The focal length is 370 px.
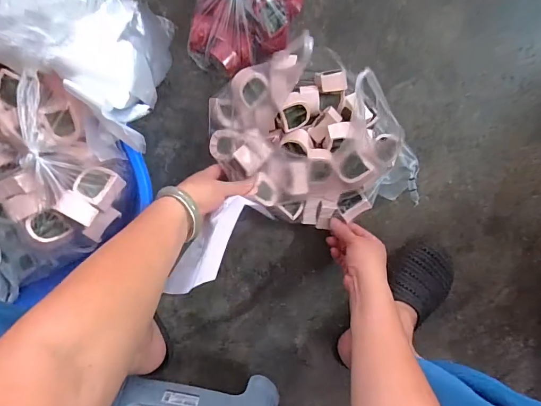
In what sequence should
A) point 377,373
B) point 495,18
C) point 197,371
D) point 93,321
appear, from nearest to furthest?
point 93,321 < point 377,373 < point 495,18 < point 197,371

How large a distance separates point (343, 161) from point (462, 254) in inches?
11.73

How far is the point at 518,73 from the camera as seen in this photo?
56.1 centimetres

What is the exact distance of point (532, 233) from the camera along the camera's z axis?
1.982ft

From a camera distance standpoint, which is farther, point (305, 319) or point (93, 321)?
point (305, 319)

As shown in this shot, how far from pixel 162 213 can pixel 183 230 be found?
3.4 cm

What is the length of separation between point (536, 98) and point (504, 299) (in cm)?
33.2

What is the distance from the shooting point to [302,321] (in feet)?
2.100

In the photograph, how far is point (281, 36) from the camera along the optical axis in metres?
0.521

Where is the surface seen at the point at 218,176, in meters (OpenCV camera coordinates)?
(-0.076, -0.038, 0.536)

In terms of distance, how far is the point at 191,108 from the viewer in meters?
0.595

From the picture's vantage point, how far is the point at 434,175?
0.600 m

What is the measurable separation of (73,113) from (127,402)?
42.1cm

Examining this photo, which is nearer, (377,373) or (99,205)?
(377,373)

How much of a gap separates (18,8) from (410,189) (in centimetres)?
55.9

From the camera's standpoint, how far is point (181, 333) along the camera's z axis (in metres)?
0.660

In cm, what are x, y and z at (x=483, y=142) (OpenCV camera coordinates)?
(33.9, -9.6, 58.4)

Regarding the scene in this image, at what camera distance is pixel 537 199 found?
1.926 feet

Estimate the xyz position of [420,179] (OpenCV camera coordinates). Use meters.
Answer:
(0.247, -0.039, 0.601)

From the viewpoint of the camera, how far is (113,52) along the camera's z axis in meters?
0.409

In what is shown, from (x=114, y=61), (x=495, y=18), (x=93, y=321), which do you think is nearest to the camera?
(x=93, y=321)

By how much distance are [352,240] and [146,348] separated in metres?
0.356

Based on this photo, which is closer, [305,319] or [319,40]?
[319,40]
